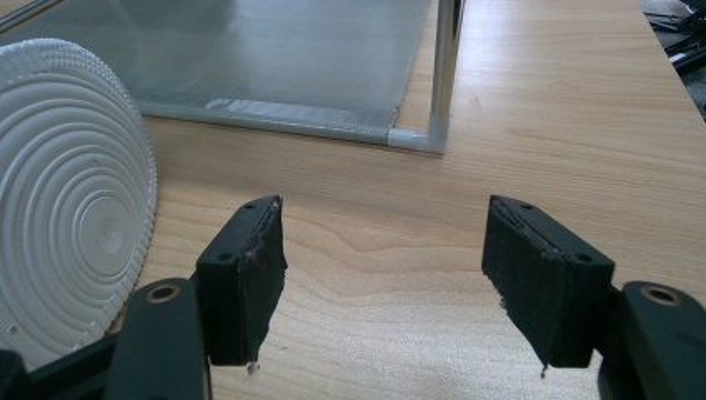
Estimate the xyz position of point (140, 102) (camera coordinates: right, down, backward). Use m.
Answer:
(-0.162, -0.074, -0.276)

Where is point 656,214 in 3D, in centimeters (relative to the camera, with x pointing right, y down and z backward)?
(15.7, 0.8, -18.5)

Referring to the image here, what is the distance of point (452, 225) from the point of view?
0.620ft

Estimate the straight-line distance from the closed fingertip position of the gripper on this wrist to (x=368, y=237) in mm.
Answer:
77

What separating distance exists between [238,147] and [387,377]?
0.552 feet

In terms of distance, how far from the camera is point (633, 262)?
0.169 metres

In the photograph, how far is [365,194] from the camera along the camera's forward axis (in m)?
0.207

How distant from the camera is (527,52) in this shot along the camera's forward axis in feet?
0.952

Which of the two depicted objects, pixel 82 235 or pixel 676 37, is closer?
pixel 82 235

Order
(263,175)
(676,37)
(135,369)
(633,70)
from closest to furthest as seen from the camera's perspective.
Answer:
(135,369) → (263,175) → (633,70) → (676,37)

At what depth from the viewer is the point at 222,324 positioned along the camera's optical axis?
0.230 ft

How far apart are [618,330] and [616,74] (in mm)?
275

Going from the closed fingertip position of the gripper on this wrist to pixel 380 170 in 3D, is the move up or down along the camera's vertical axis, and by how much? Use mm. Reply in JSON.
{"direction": "up", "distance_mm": 24}

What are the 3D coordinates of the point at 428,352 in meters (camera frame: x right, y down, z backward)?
(0.032, 0.063, -0.150)

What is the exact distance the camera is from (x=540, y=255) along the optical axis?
0.073m

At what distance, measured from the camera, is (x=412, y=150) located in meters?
0.226

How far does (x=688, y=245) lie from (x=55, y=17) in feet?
1.911

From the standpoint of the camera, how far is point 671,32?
1446 mm

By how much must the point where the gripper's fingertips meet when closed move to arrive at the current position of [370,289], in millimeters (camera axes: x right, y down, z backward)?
(0, 35, -57)

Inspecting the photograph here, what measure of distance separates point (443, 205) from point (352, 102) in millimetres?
108

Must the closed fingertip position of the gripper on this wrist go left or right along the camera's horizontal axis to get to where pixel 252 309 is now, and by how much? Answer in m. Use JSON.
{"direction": "left", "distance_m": 0.029}

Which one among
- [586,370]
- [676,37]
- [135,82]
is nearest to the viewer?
[586,370]

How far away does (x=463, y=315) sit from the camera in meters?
0.158

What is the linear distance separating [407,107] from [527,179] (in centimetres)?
9.4

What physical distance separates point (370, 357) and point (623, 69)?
28.0 cm

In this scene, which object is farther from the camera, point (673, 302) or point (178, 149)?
point (178, 149)

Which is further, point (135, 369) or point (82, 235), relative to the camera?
point (82, 235)
